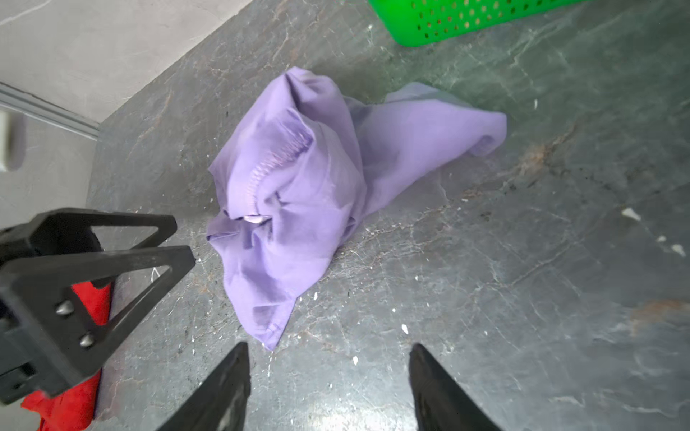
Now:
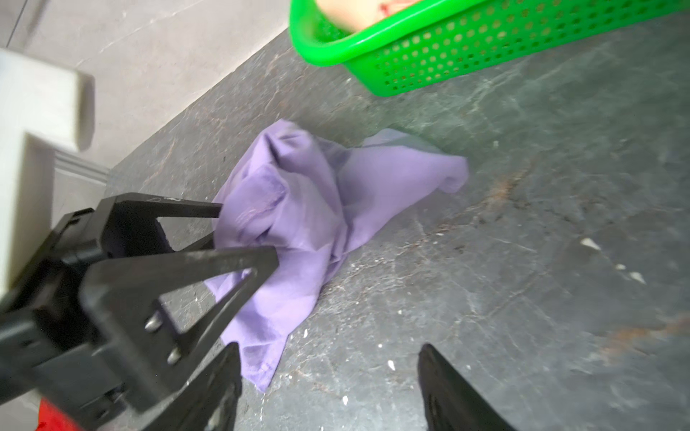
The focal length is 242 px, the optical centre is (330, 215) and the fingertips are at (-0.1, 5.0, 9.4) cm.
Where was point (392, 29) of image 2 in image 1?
out of view
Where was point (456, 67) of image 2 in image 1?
[501, 12]
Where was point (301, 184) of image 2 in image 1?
[326, 134]
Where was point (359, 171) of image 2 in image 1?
[382, 128]
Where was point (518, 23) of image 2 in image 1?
out of view
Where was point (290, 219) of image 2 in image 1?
[314, 172]
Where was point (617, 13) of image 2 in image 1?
out of view
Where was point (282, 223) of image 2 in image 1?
[305, 176]
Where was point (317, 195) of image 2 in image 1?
[341, 149]
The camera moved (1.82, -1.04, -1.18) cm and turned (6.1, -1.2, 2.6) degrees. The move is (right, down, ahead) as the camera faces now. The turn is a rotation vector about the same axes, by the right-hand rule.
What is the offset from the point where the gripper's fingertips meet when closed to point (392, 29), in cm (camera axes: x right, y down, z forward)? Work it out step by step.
In image 1: out of view, so can't triangulate
Estimated depth ≈ 15.4 cm
Right of the camera ≈ 4.0 cm
Down from the camera ≈ -11.1 cm
From the fingertips = (right, down, depth) - fingertips = (4.0, -11.1, 15.4) - (-0.1, 5.0, 9.4) = (4.1, -16.1, 6.0) cm
Between the fingers? no
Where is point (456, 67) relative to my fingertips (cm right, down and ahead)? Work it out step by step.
In image 1: (501, 12)
Lens distortion: small
Corrected for the turn = (501, 12) rotated by (-6.1, 1.2, -2.6) degrees = (486, 43)
Shift in x = 486 - 456 = 30 px
Pixels from centre = 486 - 330 = 156 px
Depth = (focal length * move right - pixels from centre * move ahead) / shift = (242 * 1.82 - 156 * (-1.18)) / 30 = (440.44 - (-184.08)) / 30 = 624.52 / 30 = 20.8 cm
Right of the camera ≈ 10.9 cm
Down from the camera ≈ -11.9 cm
From the fingertips = (right, down, depth) - fingertips = (10.9, -11.9, 20.8) - (-0.1, 5.0, 9.4) = (11.0, -16.9, 11.4) cm
Between the fingers? no
